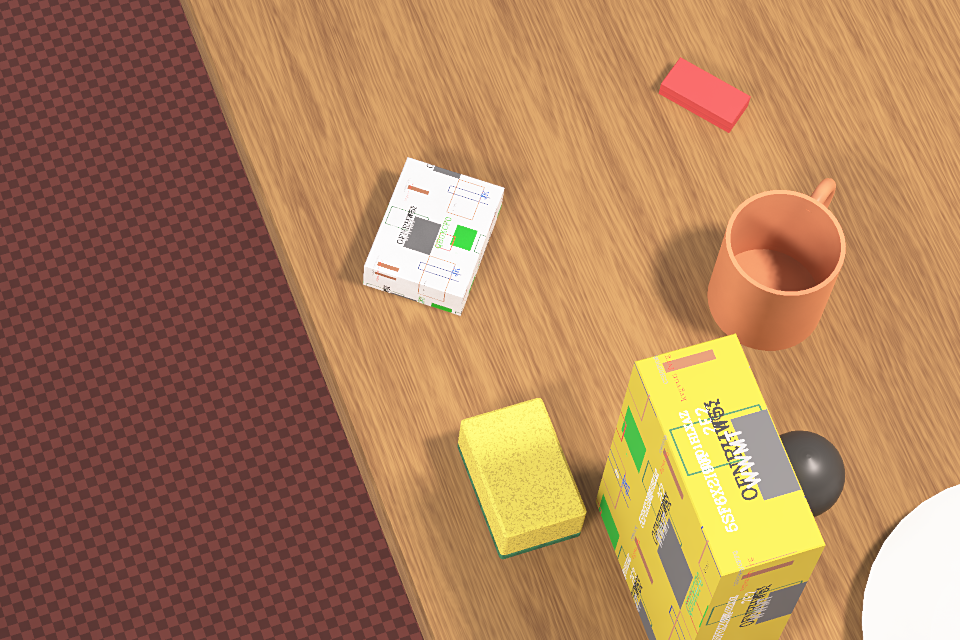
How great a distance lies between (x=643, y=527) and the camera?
1.558 meters

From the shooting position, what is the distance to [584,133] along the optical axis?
1786mm

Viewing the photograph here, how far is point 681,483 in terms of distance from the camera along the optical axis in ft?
4.757

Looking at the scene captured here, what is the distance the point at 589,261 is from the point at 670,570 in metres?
0.289

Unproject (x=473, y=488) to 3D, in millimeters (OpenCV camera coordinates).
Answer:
(-4, 108, 1655)

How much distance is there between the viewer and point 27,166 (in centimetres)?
275.8

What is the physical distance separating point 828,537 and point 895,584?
5.5 centimetres

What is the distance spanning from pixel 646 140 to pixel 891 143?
0.566 feet

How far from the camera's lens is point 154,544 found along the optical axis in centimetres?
257.1

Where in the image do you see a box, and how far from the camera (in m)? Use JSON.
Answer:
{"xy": [705, 500], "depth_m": 1.441}

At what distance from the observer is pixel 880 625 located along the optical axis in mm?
1615

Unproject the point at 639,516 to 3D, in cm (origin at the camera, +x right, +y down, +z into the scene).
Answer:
(9.7, 11.9, 156.0)

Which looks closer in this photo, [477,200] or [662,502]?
[662,502]

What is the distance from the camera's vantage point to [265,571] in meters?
2.566

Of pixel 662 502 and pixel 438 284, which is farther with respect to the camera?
pixel 438 284

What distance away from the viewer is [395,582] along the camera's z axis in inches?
101.19

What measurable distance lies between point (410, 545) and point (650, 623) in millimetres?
160

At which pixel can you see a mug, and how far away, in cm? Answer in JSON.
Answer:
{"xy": [780, 259], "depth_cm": 174.6}

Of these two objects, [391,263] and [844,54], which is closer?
[391,263]
